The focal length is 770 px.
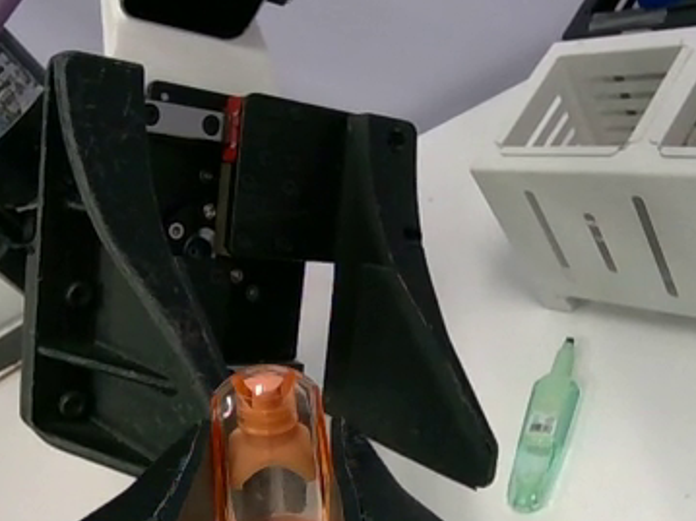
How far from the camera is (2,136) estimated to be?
0.254 meters

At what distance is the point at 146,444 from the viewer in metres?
0.180

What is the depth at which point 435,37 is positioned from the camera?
2.294 ft

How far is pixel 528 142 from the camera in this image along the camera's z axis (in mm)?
452

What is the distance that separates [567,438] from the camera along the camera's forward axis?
44.1 centimetres

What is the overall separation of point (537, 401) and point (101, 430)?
31.7cm

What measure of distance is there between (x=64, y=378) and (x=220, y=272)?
5.9cm

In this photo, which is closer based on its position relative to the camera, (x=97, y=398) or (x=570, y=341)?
(x=97, y=398)

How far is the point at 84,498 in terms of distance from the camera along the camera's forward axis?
2.056 ft

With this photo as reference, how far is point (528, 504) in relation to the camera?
1.387 feet

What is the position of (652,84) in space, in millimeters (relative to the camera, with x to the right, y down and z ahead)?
(167, -96, 442)

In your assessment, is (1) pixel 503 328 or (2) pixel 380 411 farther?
(1) pixel 503 328

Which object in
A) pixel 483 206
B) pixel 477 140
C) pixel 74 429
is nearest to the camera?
pixel 74 429

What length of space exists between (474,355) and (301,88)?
33.2cm

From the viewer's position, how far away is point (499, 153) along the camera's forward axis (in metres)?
0.434

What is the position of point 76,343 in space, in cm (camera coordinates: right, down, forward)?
(-7.1, 2.2, 19.6)

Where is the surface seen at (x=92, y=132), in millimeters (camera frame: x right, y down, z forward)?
(-62, -31, 185)

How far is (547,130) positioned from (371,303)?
0.271 m

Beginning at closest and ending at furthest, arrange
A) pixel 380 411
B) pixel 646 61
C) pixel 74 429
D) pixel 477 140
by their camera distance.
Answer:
1. pixel 74 429
2. pixel 380 411
3. pixel 646 61
4. pixel 477 140

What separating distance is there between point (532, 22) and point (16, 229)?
52.4 centimetres

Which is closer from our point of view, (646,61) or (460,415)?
(460,415)

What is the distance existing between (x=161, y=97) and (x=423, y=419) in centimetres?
11.8

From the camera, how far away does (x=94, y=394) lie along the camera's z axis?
0.651ft
